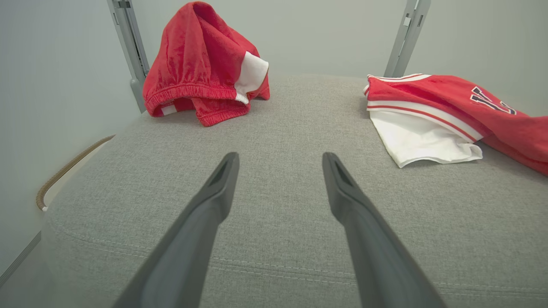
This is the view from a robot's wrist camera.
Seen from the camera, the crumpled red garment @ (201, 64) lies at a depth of 26.8 cm.
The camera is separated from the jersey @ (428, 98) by 28.9 cm.
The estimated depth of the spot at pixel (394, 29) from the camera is 70.3 cm.
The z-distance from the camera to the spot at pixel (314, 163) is 25.7 cm.
